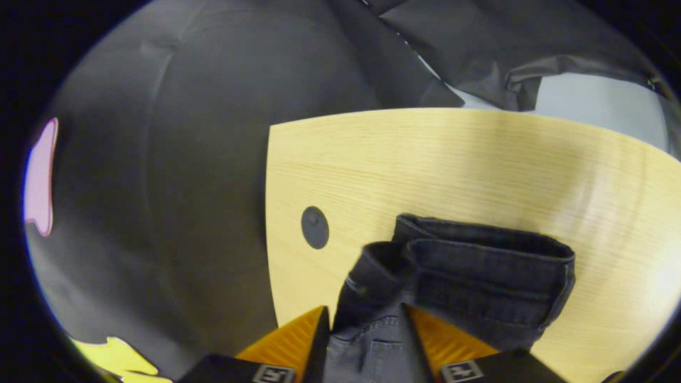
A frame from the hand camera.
Is the spot at (363, 227) or the spot at (518, 150) the nearer one?
the spot at (518, 150)
is the spot at (303, 81) further away than 6 inches from cam
yes
Find the distance between the spot at (521, 118) and the camera.
4.6 inches
When you look at this picture and think about how far things are from the camera, which would you say is nearer, the spot at (384, 209) or the spot at (247, 337)?
the spot at (384, 209)
What depth does the camera see the spot at (189, 329) at?
9.1 inches
Please estimate how far the spot at (247, 337) lies from the spot at (518, 150).
19.4 inches
